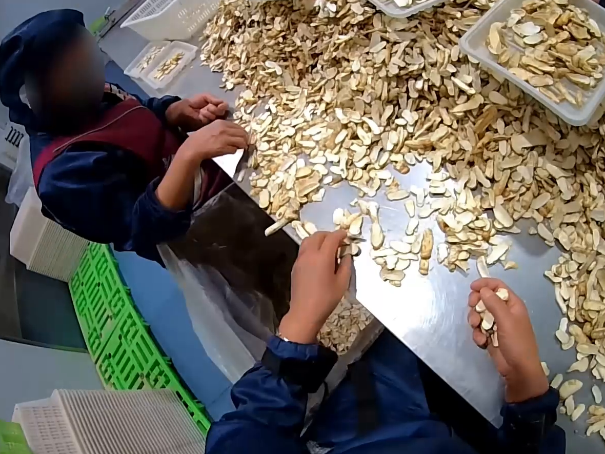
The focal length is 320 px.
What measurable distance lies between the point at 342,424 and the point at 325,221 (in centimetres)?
32.0

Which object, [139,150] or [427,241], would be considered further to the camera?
[139,150]

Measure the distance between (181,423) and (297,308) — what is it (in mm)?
1190

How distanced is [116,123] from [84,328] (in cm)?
201.4

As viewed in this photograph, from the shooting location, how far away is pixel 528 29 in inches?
11.55

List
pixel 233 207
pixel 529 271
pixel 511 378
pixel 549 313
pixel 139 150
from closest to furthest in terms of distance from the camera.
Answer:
1. pixel 511 378
2. pixel 549 313
3. pixel 529 271
4. pixel 139 150
5. pixel 233 207

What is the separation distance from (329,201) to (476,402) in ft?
1.294

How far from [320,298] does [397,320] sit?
0.394 ft

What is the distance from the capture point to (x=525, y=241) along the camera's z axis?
15.07 inches

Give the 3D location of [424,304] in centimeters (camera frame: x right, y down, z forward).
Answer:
(17.3, 11.0, 41.3)

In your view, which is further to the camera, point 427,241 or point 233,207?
point 233,207

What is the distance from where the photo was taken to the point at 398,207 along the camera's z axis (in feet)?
1.567

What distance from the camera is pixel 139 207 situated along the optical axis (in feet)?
1.888

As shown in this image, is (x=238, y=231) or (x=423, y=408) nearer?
(x=423, y=408)

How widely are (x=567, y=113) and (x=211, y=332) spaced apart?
2.618ft

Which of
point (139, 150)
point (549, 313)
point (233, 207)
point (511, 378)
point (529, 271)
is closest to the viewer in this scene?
point (511, 378)

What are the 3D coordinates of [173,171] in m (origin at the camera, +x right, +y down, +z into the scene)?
(-0.254, -0.110, 0.577)

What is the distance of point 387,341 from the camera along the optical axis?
0.520 m

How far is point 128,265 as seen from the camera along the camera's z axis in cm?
193.6

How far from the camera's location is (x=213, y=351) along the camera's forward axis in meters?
0.739

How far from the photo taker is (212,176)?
77.0 centimetres

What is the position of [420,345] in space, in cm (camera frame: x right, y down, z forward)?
(16.4, 16.6, 39.6)

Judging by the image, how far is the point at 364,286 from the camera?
1.498ft
